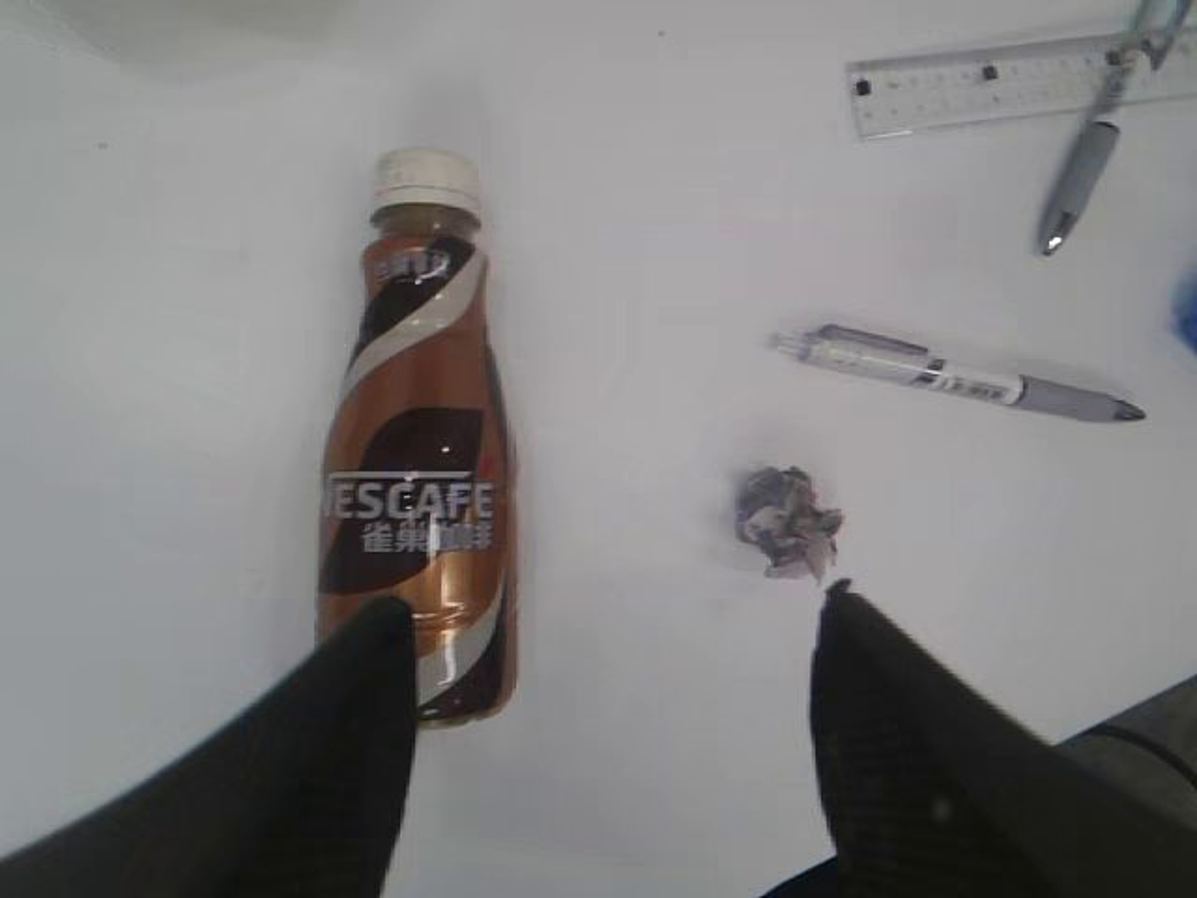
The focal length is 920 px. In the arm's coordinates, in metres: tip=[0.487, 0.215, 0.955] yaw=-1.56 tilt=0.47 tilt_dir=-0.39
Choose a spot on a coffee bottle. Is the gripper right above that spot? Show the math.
Coffee bottle: pixel (421, 526)
Spot straight below the gripper: (512, 559)
Error right in the picture ≈ -0.026 m
Error up in the picture ≈ 0.009 m
Picture right, in the arm's axes = (cos(yaw), sin(yaw)) = (cos(-1.56), sin(-1.56)) = (0.011, -1.000)
Picture up, in the arm's axes = (-sin(yaw), cos(yaw)) = (1.000, 0.011)
Move = error right × picture right + error up × picture up = -0.026 × (0.011, -1.000) + 0.009 × (1.000, 0.011) = (0.009, 0.026) m
Goal = tip + move = (0.487, 0.215) + (0.009, 0.026) = (0.496, 0.241) m
Distance to move = √(0.009² + 0.026²) = 0.028 m
Lined up (within 0.02 m)? 0.028 ≥ 0.02, so no
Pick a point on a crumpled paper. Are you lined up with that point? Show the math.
Crumpled paper: pixel (786, 522)
Spot straight below the gripper: (512, 559)
Error right in the picture ≈ 0.093 m
Error up in the picture ≈ 0.009 m
Picture right, in the arm's axes = (cos(yaw), sin(yaw)) = (cos(-1.56), sin(-1.56)) = (0.011, -1.000)
Picture up, in the arm's axes = (-sin(yaw), cos(yaw)) = (1.000, 0.011)
Move = error right × picture right + error up × picture up = 0.093 × (0.011, -1.000) + 0.009 × (1.000, 0.011) = (0.010, -0.093) m
Goal = tip + move = (0.487, 0.215) + (0.010, -0.093) = (0.497, 0.122) m
Distance to move = √(0.010² + (-0.093)²) = 0.094 m
Lined up (within 0.02 m)? 0.094 ≥ 0.02, so no
